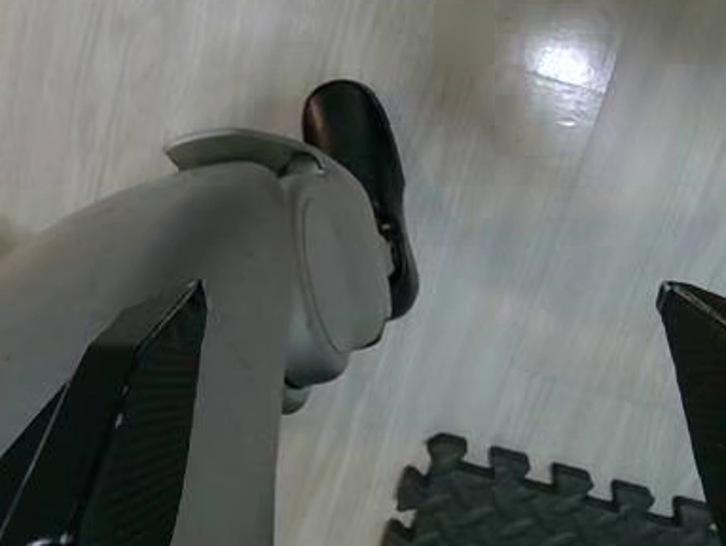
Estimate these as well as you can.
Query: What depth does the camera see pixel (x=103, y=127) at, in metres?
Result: Somewhere near 0.637 m.
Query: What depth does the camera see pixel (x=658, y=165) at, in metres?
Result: Somewhere near 0.613 m.
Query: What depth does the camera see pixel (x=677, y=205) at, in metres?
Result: Somewhere near 0.621 m.
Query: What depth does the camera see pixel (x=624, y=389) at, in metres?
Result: Somewhere near 0.669 m.
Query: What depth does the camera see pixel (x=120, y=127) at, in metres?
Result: Somewhere near 0.636 m.
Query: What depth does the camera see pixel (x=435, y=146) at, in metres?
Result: Somewhere near 0.617 m.
